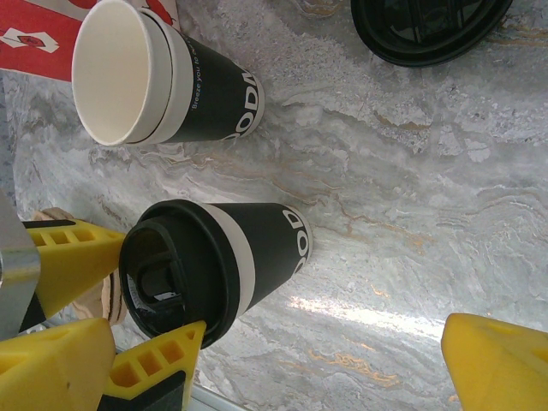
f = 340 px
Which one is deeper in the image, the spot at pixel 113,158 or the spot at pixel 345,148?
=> The spot at pixel 113,158
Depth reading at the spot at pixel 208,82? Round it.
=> 0.23 m
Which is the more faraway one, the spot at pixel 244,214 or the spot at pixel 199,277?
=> The spot at pixel 244,214
